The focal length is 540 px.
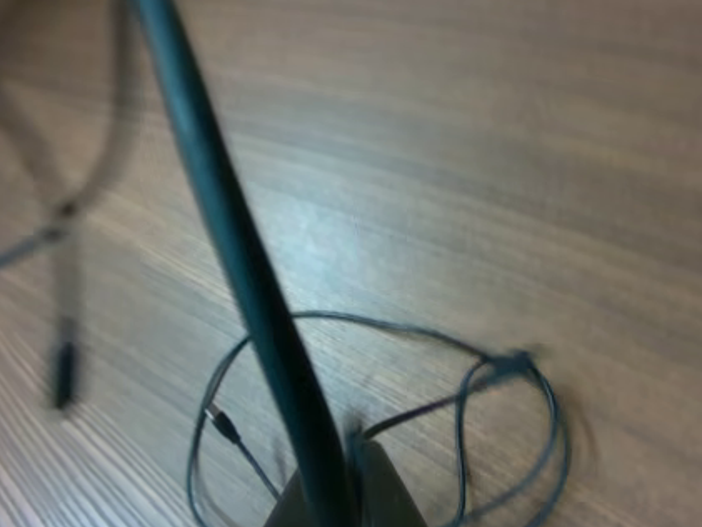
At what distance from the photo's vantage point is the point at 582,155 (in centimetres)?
36.1

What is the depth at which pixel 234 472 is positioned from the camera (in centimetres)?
36.0

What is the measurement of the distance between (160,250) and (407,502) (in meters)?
0.43

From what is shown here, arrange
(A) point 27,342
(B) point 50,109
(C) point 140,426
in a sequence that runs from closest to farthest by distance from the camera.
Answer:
(C) point 140,426 → (A) point 27,342 → (B) point 50,109

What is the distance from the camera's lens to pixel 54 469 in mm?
414

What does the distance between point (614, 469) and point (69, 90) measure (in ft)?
2.10

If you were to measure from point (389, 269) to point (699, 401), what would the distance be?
196 millimetres

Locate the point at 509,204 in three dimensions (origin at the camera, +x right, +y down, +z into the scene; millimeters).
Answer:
(107, -40, 366)

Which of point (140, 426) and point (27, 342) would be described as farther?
point (27, 342)

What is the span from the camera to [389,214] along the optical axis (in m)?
0.40

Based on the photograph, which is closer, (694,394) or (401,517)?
(401,517)

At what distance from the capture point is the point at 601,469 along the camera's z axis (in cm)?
28.8

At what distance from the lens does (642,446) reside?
28.5cm

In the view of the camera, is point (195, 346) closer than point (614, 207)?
No

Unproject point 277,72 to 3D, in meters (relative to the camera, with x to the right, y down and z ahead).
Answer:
(-0.068, -0.176, 0.498)

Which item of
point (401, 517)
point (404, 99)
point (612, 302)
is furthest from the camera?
point (404, 99)

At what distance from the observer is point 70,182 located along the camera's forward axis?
0.54m

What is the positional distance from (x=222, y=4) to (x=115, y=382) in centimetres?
39.9

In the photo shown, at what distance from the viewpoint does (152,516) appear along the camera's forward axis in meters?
0.37

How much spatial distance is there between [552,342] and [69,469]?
0.36 metres

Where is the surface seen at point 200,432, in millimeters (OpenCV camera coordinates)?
(-106, 120, 381)

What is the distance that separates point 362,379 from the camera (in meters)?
0.35
